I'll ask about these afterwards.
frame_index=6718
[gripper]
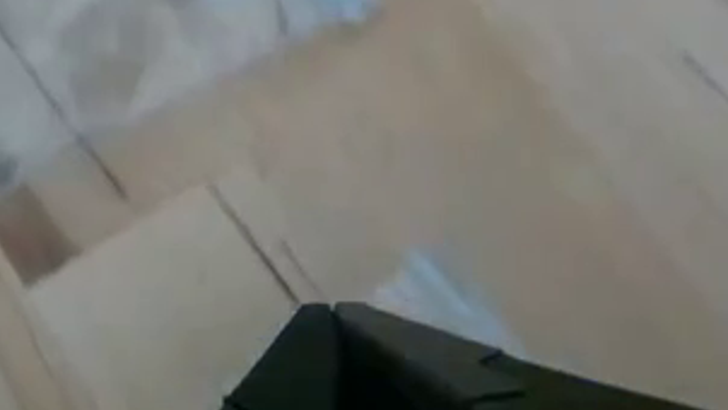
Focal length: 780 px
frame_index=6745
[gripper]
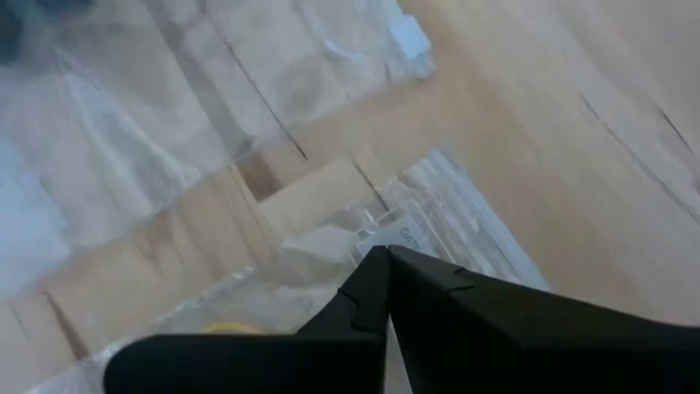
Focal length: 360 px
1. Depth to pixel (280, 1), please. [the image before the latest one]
0.131m
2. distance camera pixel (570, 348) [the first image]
0.125m
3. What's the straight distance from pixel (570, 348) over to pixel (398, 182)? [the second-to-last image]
0.037m
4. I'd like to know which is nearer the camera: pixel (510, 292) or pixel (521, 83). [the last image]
pixel (510, 292)
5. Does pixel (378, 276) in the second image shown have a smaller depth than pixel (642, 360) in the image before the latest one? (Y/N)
Y
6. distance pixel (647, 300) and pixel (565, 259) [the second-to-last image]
0.014m
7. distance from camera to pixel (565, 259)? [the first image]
0.128m
